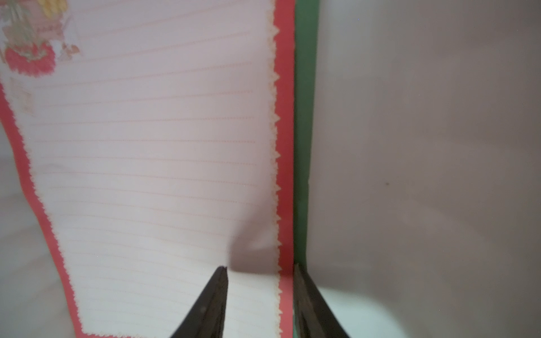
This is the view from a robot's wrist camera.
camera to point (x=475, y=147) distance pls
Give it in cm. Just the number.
6.2
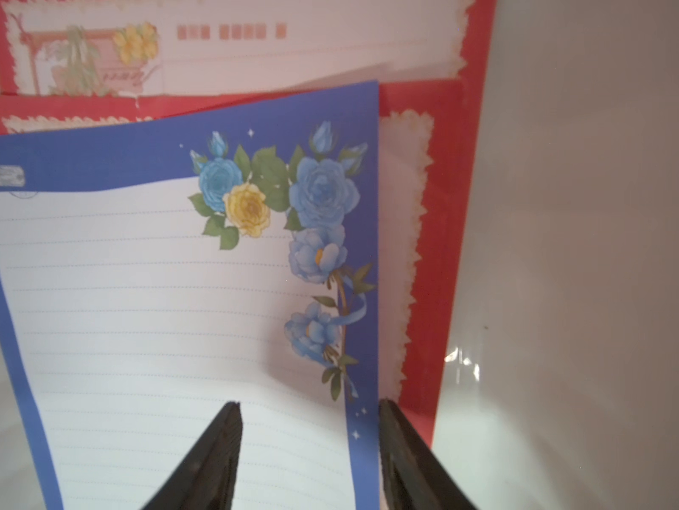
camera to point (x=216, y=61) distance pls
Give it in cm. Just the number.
8.5
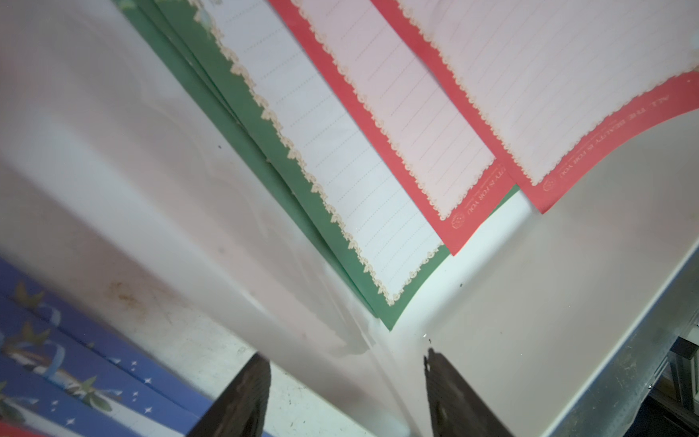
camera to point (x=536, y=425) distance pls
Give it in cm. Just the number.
13.5
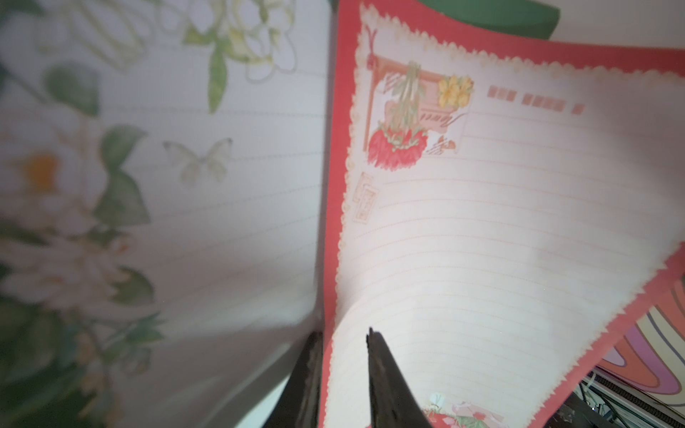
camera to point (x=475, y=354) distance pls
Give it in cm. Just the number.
14.3
